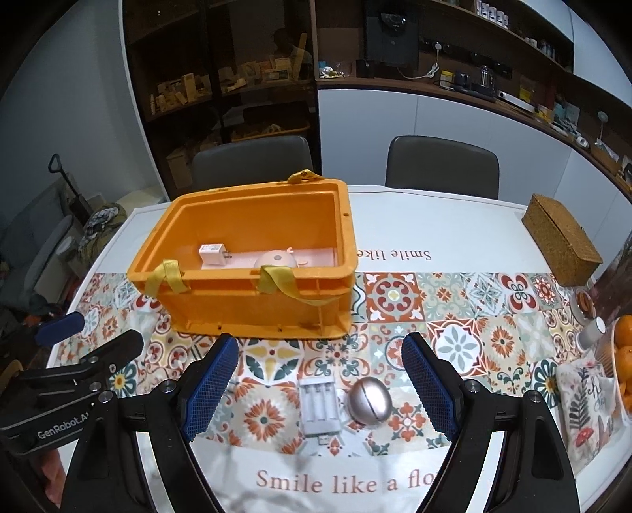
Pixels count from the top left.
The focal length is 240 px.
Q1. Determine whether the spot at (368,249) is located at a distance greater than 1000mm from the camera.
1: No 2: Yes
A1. 1

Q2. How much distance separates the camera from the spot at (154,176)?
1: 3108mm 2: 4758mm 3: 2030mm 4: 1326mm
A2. 4

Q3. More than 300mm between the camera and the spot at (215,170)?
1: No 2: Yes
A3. 2

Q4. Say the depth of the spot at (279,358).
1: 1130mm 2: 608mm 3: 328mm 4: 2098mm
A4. 3

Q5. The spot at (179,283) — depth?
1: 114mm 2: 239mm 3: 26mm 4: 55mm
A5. 2

